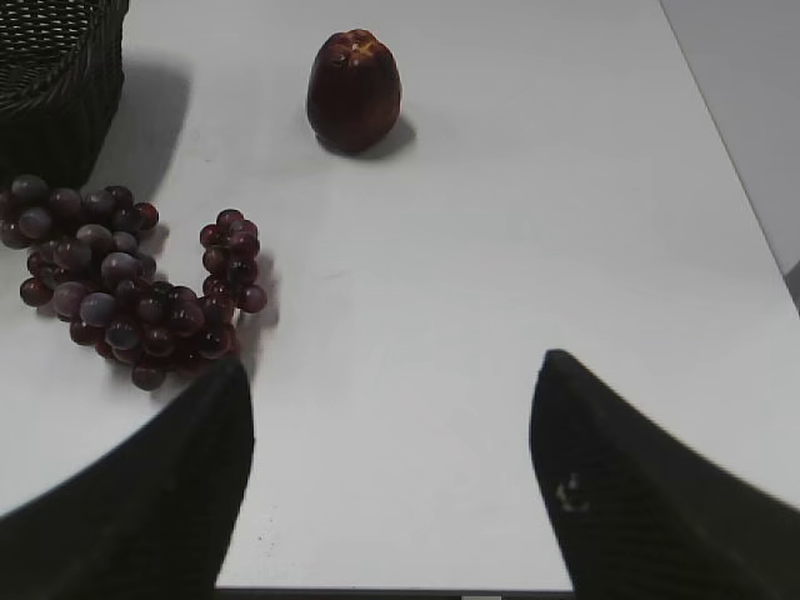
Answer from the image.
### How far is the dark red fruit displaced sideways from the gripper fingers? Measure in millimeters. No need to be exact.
Left: 20mm

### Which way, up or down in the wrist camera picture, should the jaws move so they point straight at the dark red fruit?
Up

